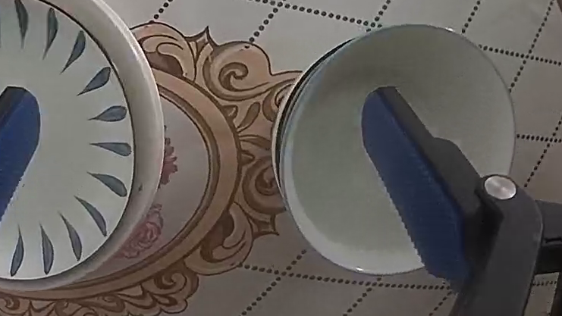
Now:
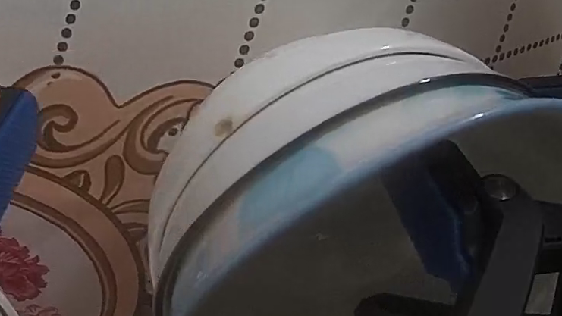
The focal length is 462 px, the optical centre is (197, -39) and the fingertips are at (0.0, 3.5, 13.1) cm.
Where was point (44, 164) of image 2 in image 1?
[216, 94]
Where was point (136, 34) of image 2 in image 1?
[294, 40]
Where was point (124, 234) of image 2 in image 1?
[238, 157]
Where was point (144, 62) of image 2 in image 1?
[293, 55]
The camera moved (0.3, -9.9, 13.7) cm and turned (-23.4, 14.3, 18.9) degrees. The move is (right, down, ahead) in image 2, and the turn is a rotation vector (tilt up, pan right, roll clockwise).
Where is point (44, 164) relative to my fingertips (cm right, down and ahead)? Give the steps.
Same point in image 1: (216, 94)
Lens distortion: large, but it mostly cancels out here
Without the rotation = (216, 94) rotated by (23.4, -14.3, -18.9) degrees = (112, -90)
Parallax in y = -90 - 164 = -254 px
Pixels from centre = -90 - (-39) = -51 px
Depth = (focal length * move down - pixels from centre * move ahead) / parallax = (462 * (-9.9) - (-51) * 13.7) / (-254) = (-4573.8 - (-698.7)) / (-254) = -3875.1 / (-254) = 15.3 cm
Right of the camera ≈ -5.6 cm
Down from the camera ≈ 7.4 cm
Offset = (right, down, depth) - fingertips = (-5.6, 7.4, 15.3) - (0.0, 3.5, 13.1) = (-5.6, 3.9, 2.2) cm
Would the fingertips close on that exact spot? no
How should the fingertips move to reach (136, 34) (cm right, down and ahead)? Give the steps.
Same point in image 1: (294, 40)
Lens distortion: small
Without the rotation = (294, 40) rotated by (23.4, -14.3, -18.9) degrees = (167, -166)
Parallax in y = -166 - 34 = -200 px
Pixels from centre = -166 - (-39) = -127 px
Depth = (focal length * move down - pixels from centre * move ahead) / parallax = (462 * (-9.9) - (-127) * 13.7) / (-200) = (-4573.8 - (-1739.9)) / (-200) = -2833.9 / (-200) = 14.2 cm
Right of the camera = (x - centre x) * depth / focal length = (136 - 197) * 14.2 / 462 = -1.9 cm
Down from the camera = (y - centre y) * depth / focal length = (34 - (-39)) * 14.2 / 462 = 2.2 cm
Offset = (right, down, depth) - fingertips = (-1.9, 2.2, 14.2) - (0.0, 3.5, 13.1) = (-1.9, -1.3, 1.1) cm
Would the fingertips close on that exact spot? maybe
